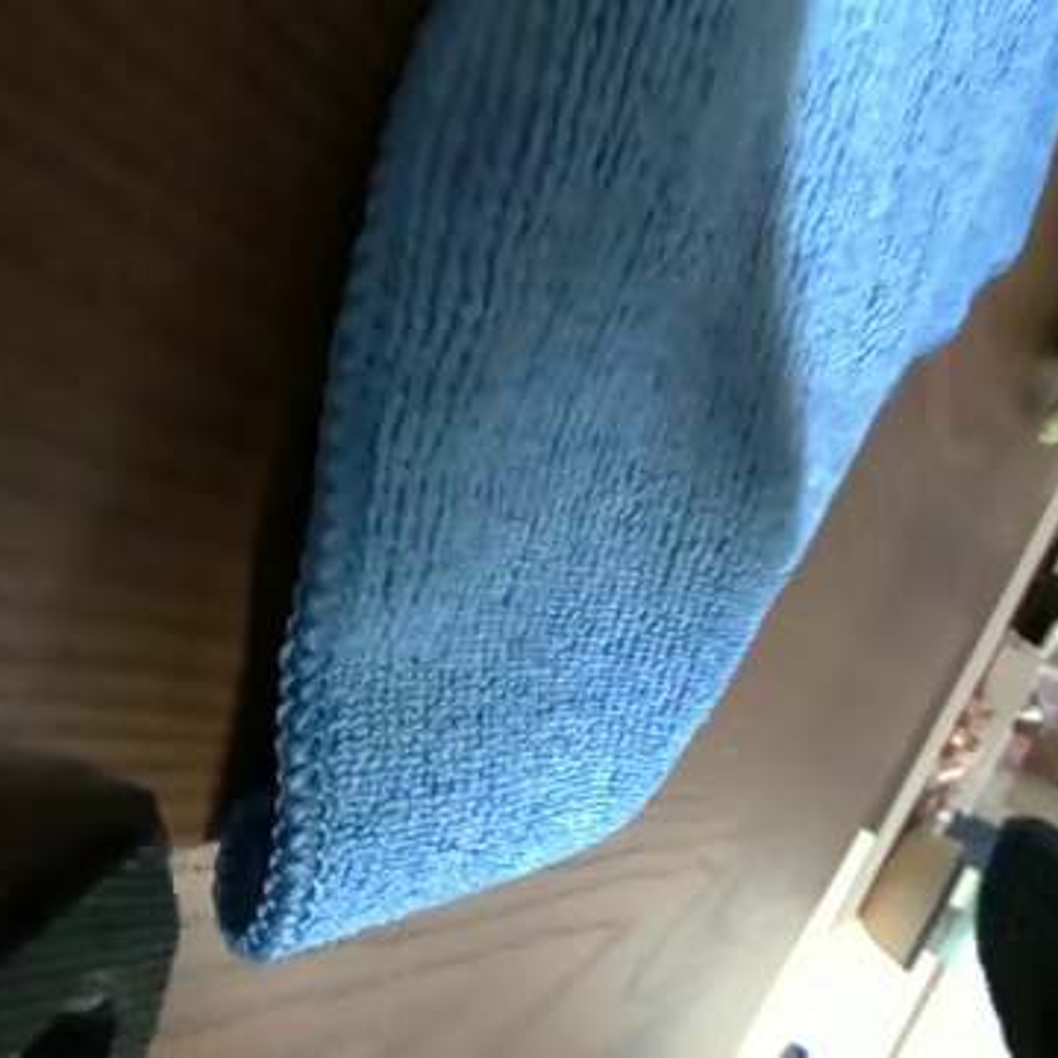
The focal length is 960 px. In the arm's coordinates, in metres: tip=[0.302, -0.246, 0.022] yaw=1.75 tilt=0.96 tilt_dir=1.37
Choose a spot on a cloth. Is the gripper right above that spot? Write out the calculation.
Cloth: pixel (703, 195)
Where the gripper would land: (433, 785)
Offset right in the picture ≈ 0.048 m
Offset up in the picture ≈ 0.048 m
Picture right, in the arm's axes = (cos(yaw), sin(yaw)) = (cos(1.75), sin(1.75)) = (-0.178, 0.984)
Picture up, in the arm's axes = (-sin(yaw), cos(yaw)) = (-0.984, -0.178)
Move = offset right · picture right + offset up · picture up = 0.048 · (-0.178, 0.984) + 0.048 · (-0.984, -0.178) = (-0.056, 0.039) m
Goal = tip + move = (0.302, -0.246) + (-0.056, 0.039) = (0.246, -0.207) m
Length of the move = √((-0.056)² + 0.039²) = 0.068 m
Lined up (within 0.02 m)? 0.068 ≥ 0.02, so no
